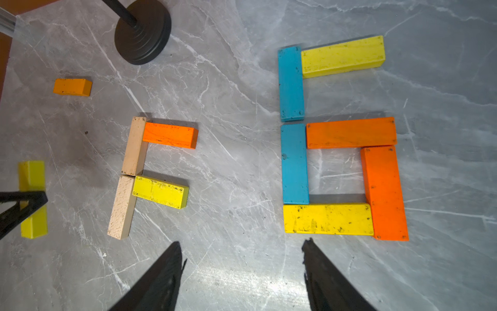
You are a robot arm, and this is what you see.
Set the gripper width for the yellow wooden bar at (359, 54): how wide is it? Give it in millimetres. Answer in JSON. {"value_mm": 33}
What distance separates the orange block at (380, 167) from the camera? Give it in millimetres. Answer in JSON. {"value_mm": 187}
